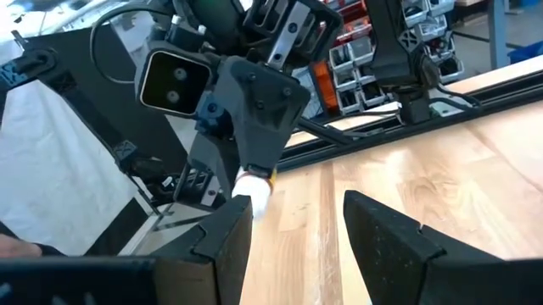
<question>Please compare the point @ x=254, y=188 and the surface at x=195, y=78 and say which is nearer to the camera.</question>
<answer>the point @ x=254, y=188</answer>
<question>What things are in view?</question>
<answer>Robot arm, camera, black gripper fingers, wooden tabletop, black rail, cables, red and grey parts</answer>
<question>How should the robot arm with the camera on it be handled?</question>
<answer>Keep clear of its joints while it moves, and avoid bumping the camera or pulling on the cables.</answer>
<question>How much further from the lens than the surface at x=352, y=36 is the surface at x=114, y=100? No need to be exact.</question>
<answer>433 mm</answer>
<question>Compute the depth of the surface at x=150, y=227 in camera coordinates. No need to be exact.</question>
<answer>2379 mm</answer>
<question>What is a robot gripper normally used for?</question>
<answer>It is used to grasp, hold and move objects.</answer>
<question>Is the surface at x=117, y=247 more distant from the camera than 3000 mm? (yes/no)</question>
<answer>no</answer>
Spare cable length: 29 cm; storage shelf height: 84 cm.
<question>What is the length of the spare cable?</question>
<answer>29 cm</answer>
